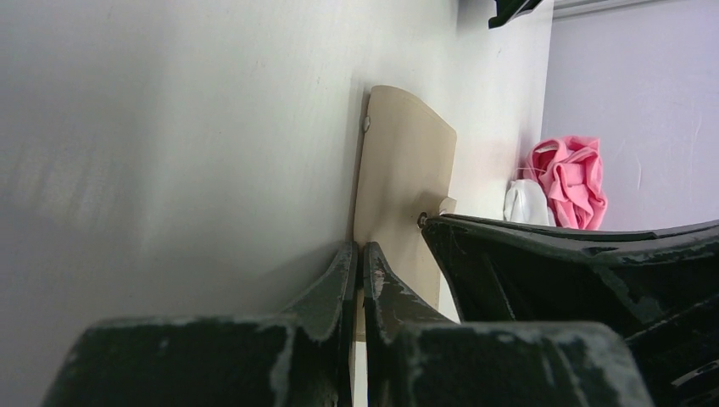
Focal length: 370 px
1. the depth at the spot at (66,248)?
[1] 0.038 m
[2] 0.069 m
2
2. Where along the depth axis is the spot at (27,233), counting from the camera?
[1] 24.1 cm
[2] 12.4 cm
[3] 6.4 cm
3
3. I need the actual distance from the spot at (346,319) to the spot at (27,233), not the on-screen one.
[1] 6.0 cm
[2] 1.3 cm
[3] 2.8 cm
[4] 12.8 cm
1
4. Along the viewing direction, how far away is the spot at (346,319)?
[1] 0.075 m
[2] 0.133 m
1
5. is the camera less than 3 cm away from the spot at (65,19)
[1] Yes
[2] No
2
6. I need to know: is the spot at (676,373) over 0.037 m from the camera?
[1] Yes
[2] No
1
